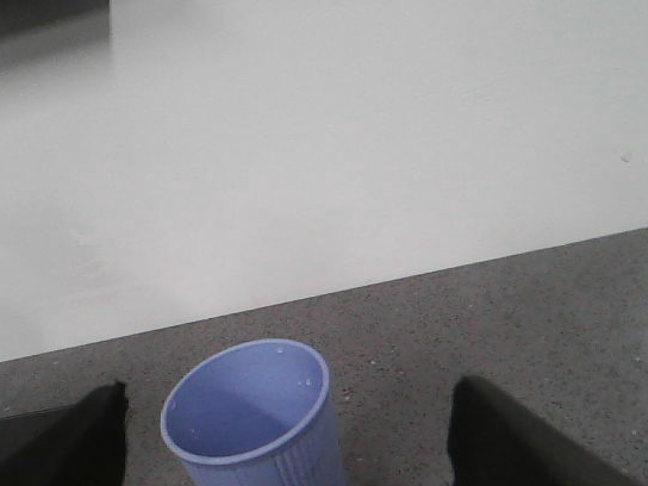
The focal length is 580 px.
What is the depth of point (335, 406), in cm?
42.4
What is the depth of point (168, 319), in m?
0.583
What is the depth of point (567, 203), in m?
0.507
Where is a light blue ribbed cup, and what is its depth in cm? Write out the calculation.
Pixel: (263, 466)
Edge pixels: (186, 468), (338, 445)
Apparent span = √((338 − 186)² + (468 − 445)²) = 154 px
True span ≈ 7.2 cm
Distance = focal length × true span / apparent span = 580 × 7.2 / 154 = 27.1 cm
